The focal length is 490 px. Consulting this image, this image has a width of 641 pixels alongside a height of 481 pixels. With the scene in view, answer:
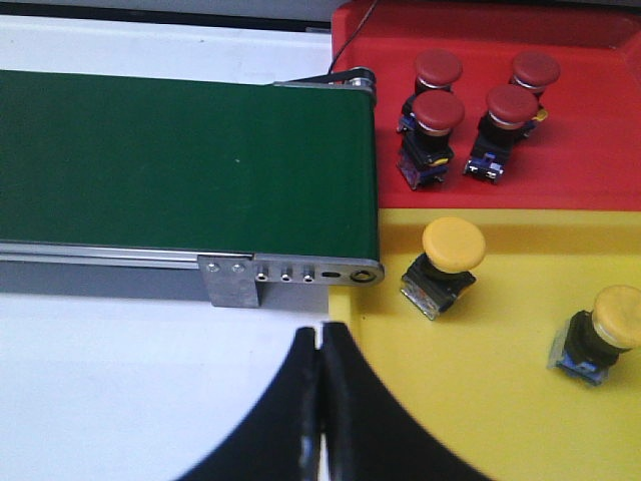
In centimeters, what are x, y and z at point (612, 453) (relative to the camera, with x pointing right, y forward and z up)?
(18.0, 30.3, -13.7)

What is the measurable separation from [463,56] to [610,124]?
15.5 cm

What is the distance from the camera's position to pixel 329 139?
0.349 meters

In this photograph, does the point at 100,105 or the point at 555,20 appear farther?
the point at 555,20

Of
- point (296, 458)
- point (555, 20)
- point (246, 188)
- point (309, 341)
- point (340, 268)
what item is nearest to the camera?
point (296, 458)

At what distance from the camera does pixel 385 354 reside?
0.334 metres

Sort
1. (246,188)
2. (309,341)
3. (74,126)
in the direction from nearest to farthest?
(309,341)
(246,188)
(74,126)

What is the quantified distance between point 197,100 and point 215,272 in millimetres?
135

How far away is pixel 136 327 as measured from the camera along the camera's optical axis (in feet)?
1.124

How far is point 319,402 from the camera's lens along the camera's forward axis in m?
0.087

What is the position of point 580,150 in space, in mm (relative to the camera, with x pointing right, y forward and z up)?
(235, 444, 70)

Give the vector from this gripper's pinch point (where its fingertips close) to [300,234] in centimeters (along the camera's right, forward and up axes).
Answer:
(-1.3, 18.8, 2.8)

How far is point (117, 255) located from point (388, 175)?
0.228 m

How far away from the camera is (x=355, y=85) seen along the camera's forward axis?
379mm

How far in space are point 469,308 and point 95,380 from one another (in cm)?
25.8

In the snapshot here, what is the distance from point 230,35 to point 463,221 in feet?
1.132

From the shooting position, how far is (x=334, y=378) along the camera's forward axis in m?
0.088

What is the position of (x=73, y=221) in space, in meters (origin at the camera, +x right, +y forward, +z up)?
(-0.148, 0.303, 0.004)

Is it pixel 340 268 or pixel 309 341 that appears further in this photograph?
pixel 340 268

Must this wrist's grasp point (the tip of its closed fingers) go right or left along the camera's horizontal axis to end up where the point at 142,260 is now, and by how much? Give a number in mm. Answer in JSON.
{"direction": "left", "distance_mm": 109}

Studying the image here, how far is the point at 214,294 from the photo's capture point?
1.100ft

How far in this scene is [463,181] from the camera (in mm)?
420

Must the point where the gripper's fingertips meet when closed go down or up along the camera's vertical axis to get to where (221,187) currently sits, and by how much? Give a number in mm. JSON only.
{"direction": "up", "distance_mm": 59}

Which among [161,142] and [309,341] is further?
[161,142]

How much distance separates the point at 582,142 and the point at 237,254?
13.34 inches

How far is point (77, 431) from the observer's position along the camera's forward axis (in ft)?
0.998

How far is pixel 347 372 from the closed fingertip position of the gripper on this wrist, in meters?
0.028
